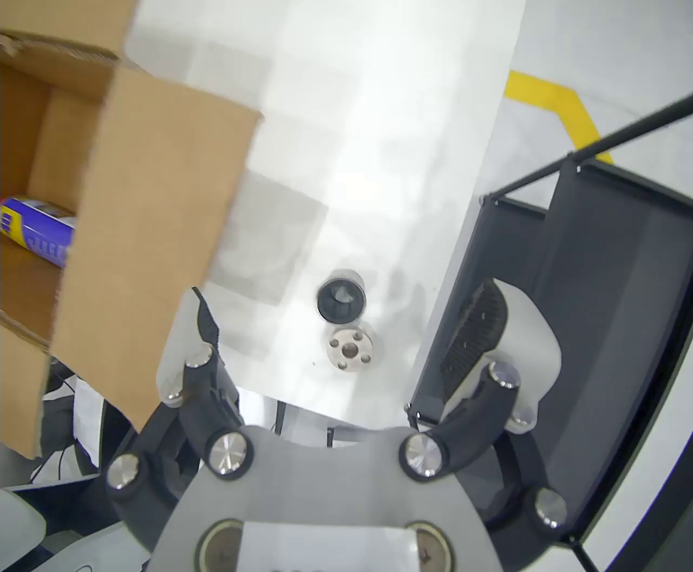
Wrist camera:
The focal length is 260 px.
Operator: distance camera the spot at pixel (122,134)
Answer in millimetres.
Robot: 162 millimetres.
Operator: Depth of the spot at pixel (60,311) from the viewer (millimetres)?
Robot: About 194 millimetres from the camera.
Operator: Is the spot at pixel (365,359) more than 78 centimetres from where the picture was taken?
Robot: Nope
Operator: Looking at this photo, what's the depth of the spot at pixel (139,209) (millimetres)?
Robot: I'd estimate 166 millimetres.
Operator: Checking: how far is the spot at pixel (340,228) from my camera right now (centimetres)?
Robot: 31.8 centimetres.
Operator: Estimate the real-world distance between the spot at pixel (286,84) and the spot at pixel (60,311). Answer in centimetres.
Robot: roughly 32.4 centimetres
